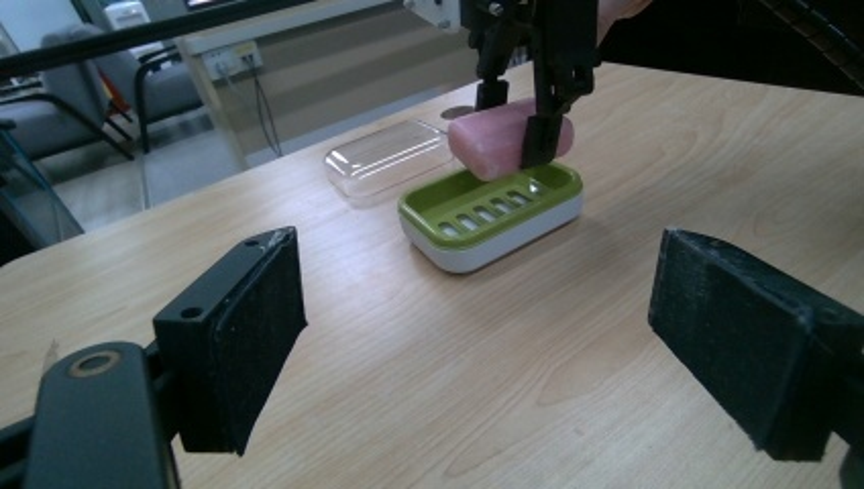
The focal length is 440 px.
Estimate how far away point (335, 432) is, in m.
0.240
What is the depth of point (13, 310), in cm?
39.9
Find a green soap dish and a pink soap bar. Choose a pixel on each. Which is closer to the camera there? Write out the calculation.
Green soap dish: pixel (463, 208), depth ≈ 36.5 cm
Pink soap bar: pixel (488, 133), depth ≈ 29.5 cm
Compare the depths: 29.5 < 36.5
Closer: pink soap bar
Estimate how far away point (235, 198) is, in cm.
49.7
